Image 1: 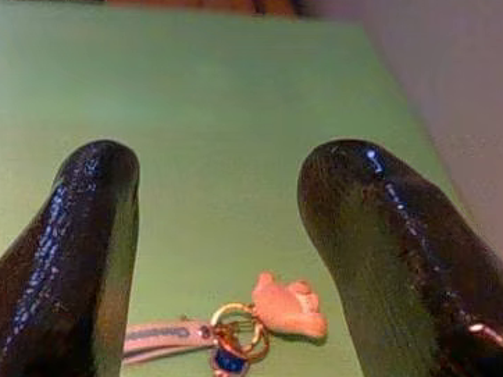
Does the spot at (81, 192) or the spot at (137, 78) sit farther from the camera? the spot at (137, 78)
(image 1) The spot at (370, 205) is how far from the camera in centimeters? around 8.2 cm
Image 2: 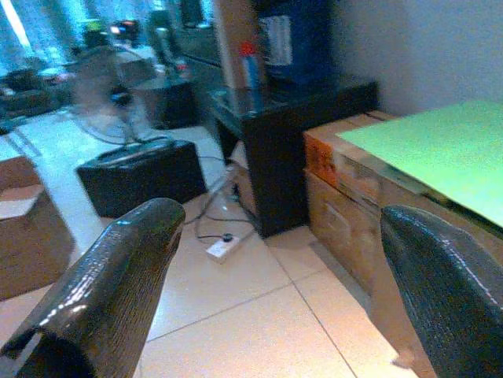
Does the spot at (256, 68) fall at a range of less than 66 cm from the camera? nope
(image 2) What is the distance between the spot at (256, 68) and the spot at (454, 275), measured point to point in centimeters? around 132.3 cm
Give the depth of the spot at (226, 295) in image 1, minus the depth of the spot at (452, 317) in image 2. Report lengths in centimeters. 26.2 cm
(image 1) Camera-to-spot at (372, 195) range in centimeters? around 8.3 cm
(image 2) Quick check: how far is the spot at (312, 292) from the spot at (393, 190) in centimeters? around 51.6 cm
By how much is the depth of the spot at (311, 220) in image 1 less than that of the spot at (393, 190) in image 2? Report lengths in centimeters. 52.9 cm
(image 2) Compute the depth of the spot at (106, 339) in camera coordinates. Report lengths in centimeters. around 6.2 cm
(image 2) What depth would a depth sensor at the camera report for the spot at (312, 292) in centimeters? around 102.3 cm
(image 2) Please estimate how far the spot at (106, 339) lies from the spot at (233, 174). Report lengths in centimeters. around 132.8 cm
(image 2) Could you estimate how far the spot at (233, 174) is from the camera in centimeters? around 138.5 cm
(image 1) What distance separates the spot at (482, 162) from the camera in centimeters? around 41.3 cm
